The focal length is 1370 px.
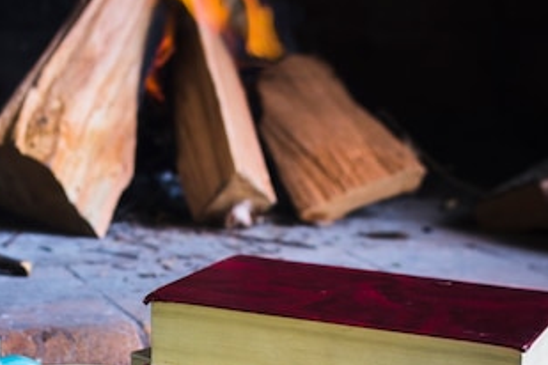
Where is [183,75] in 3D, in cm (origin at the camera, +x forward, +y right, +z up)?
(207, -14, 16)

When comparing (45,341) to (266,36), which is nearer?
(45,341)

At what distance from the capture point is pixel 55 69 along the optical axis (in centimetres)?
187

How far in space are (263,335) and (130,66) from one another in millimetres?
1188

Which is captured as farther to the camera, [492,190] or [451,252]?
[492,190]

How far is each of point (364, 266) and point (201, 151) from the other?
1.09 feet

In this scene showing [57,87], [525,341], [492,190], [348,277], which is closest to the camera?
[525,341]

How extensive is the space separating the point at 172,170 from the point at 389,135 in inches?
13.8

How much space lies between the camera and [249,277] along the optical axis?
0.93 m

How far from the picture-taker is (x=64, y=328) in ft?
4.67

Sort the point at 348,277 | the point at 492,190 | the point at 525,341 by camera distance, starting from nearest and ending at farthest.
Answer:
the point at 525,341 < the point at 348,277 < the point at 492,190

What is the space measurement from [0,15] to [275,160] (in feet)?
1.73

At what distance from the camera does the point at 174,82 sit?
82.7 inches

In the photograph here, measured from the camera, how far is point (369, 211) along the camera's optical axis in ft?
7.02

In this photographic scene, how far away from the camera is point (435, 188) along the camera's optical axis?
7.63 feet

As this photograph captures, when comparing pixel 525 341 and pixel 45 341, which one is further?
pixel 45 341

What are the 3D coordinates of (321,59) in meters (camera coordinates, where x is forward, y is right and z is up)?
(2.40, 0.08, 0.21)

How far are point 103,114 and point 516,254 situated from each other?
1.97 feet

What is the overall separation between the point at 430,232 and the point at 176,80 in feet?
1.47

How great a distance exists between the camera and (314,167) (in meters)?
2.05

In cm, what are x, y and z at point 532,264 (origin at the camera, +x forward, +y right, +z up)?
(183, 34, -11)

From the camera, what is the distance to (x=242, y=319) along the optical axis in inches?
33.3

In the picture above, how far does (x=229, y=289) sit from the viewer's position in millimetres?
890
